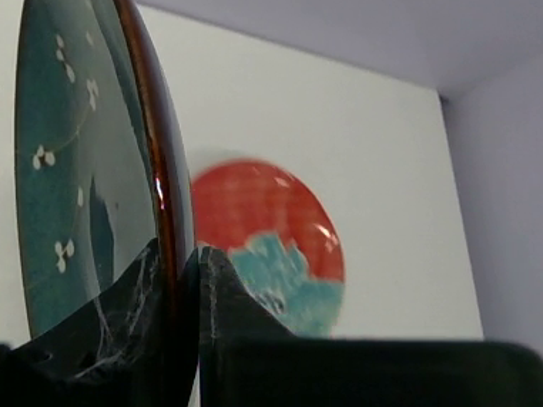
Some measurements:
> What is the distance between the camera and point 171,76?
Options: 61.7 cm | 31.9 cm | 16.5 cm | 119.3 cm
61.7 cm
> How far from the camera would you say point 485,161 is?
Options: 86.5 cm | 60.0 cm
86.5 cm
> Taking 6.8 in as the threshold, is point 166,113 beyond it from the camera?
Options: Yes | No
No
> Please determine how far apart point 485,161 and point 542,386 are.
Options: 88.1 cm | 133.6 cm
88.1 cm
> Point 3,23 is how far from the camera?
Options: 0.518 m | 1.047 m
0.518 m
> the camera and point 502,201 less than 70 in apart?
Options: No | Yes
Yes
